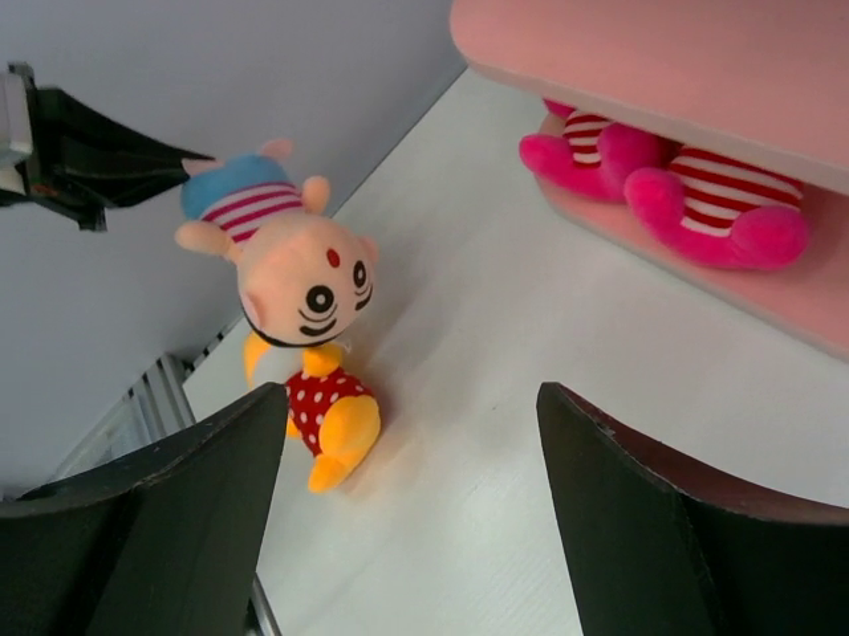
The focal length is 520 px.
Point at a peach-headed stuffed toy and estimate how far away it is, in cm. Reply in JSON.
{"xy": [305, 270], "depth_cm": 37.9}
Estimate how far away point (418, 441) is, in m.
0.460
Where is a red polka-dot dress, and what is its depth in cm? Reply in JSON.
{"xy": [311, 394], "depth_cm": 45.9}
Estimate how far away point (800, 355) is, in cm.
33.8
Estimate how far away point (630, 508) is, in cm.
8.5
